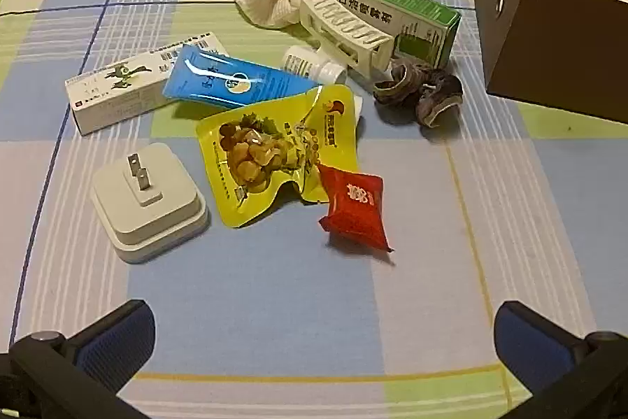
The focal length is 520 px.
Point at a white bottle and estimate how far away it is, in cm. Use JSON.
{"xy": [313, 63], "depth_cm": 38.6}
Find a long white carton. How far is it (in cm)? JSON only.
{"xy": [144, 82], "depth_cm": 36.0}
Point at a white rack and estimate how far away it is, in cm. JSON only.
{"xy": [350, 33], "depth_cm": 38.7}
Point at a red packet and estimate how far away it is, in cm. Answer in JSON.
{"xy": [354, 210], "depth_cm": 30.9}
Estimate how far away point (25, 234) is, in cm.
30.5
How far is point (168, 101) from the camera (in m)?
0.38
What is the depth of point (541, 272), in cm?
32.3
